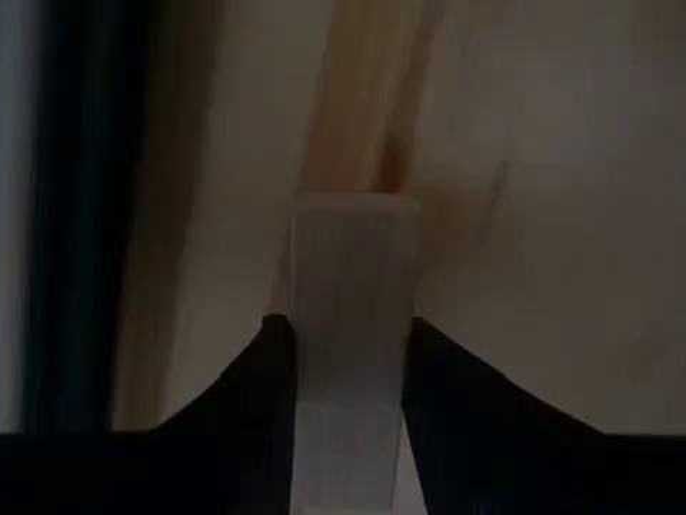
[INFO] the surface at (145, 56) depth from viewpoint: 106 millimetres
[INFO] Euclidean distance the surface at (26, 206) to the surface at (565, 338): 141 millimetres
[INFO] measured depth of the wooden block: 93 millimetres
